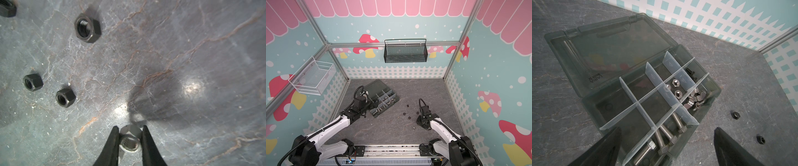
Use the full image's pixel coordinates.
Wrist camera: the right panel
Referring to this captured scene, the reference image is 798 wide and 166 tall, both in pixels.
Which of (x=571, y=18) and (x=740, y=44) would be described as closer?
(x=571, y=18)

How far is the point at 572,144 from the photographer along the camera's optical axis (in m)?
0.177

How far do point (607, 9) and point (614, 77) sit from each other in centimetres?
27.2

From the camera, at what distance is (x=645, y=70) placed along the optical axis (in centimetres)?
26.5

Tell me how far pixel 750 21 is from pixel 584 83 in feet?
2.419

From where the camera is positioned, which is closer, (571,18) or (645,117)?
(645,117)

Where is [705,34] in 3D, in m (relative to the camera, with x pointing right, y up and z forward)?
(0.201, 0.222, 0.484)

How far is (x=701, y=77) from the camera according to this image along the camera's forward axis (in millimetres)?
317

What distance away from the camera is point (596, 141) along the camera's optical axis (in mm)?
188

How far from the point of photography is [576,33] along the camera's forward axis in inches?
10.27

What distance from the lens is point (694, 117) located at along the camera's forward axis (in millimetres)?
261

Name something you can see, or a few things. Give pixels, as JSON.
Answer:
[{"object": "organiser box", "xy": [589, 112]}]

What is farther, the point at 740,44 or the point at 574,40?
the point at 740,44

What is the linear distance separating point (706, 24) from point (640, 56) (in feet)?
1.321

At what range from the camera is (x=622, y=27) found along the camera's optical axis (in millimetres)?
324

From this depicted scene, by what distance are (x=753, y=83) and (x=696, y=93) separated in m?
0.348

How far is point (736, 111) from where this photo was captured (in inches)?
13.47

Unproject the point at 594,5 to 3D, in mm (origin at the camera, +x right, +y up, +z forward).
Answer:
(-258, 245, 328)
